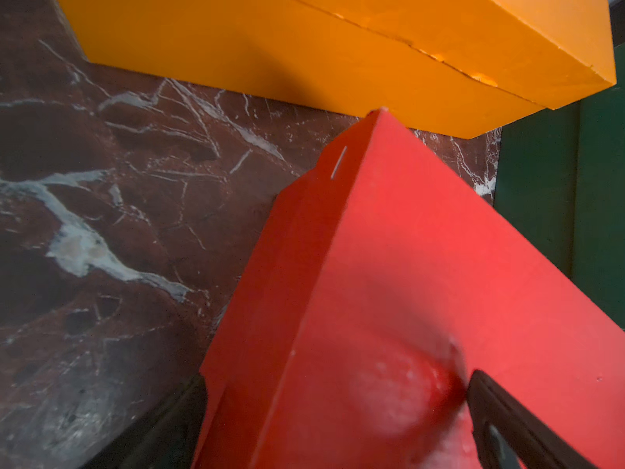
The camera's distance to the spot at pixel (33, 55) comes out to 14.3 centimeters.
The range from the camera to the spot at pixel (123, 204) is 15.4 centimeters.
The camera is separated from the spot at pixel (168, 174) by 16.4 centimeters.
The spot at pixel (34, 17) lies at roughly 14.5 centimeters from the camera.
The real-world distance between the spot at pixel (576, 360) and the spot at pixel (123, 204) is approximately 25.8 centimeters.
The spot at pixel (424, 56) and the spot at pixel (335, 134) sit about 8.4 centimeters from each other.
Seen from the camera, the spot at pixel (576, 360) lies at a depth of 12.8 centimeters.
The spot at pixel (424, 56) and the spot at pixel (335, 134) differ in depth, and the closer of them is the spot at pixel (424, 56).
